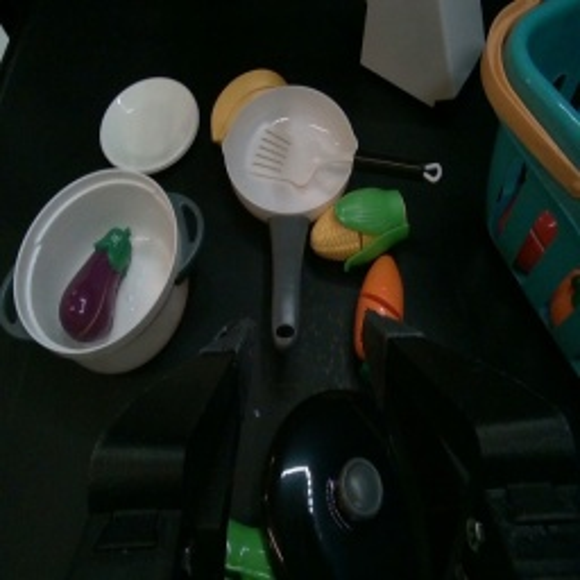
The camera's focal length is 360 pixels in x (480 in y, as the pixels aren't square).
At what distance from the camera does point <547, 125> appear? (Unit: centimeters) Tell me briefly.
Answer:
The distance between the lens and point <547, 125> is 21.0 centimeters.
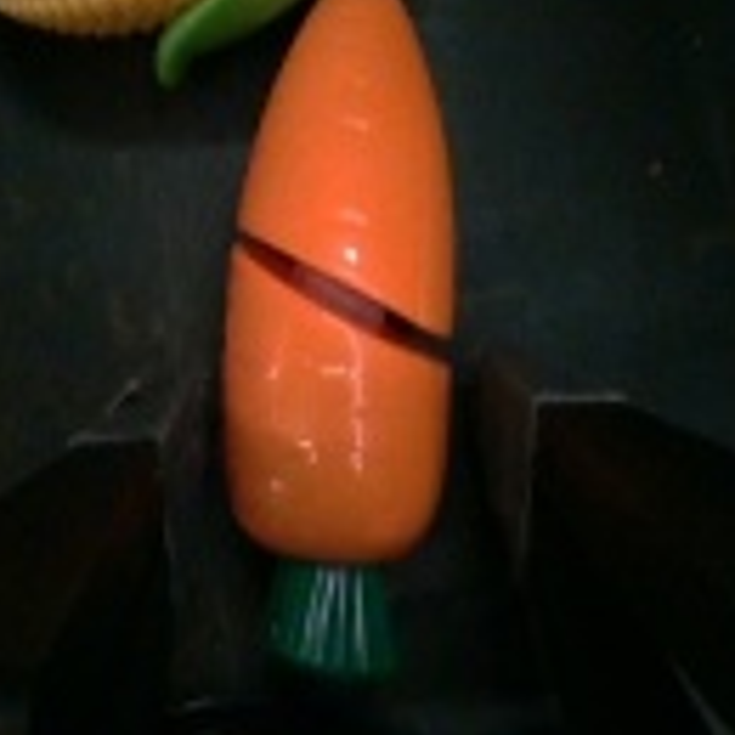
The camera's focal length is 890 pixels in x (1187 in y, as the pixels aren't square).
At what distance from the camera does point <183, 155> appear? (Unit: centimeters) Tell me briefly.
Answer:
The distance between the lens and point <183, 155> is 14.5 centimeters.
